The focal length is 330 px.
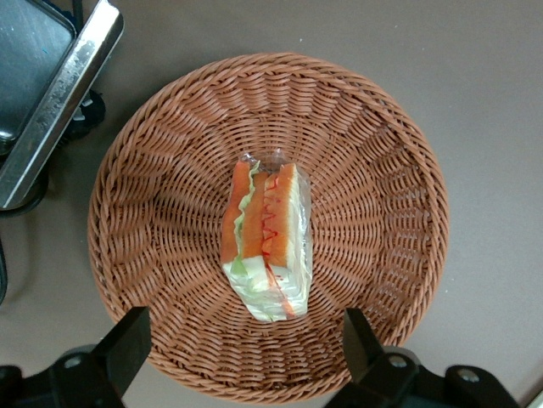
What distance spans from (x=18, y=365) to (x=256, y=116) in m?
0.34

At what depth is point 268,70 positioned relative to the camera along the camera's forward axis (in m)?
0.24

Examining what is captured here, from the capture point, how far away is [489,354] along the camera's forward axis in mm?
366

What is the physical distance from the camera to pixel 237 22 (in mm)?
286

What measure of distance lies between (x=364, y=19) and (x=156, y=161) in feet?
0.73

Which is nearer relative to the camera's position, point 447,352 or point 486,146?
point 486,146

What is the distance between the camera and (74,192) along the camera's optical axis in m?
0.30

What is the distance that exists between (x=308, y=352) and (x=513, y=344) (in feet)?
0.79

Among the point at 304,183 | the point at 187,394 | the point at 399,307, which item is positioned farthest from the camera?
the point at 187,394

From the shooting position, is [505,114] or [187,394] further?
[187,394]

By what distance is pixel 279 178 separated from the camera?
254 millimetres

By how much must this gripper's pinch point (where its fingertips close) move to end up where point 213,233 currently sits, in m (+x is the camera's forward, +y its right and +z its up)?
(0.136, -0.043, 0.030)

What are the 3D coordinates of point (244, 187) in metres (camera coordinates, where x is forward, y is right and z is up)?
(0.250, -0.022, 0.016)

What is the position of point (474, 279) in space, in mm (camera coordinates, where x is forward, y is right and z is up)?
(348, 214, -75)

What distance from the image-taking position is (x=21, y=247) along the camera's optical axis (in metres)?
0.30

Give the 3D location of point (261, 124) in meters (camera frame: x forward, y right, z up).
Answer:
(0.289, -0.011, 0.074)

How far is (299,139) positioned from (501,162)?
0.687 ft

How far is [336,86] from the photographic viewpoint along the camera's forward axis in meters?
0.25

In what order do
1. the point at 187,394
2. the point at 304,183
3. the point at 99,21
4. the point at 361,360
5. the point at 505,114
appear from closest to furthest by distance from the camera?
the point at 361,360 < the point at 99,21 < the point at 304,183 < the point at 505,114 < the point at 187,394

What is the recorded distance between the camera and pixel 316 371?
30.0cm

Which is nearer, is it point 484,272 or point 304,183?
point 304,183

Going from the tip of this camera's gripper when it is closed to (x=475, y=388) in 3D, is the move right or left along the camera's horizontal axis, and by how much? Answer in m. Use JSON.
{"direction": "right", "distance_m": 0.068}

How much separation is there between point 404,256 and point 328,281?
74 mm

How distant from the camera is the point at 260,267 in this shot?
0.19 m

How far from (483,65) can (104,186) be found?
0.35 metres

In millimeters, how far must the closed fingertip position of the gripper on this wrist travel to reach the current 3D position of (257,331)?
172

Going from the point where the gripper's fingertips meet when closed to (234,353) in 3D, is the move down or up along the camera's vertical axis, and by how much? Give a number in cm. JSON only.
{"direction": "down", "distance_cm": 8.4}
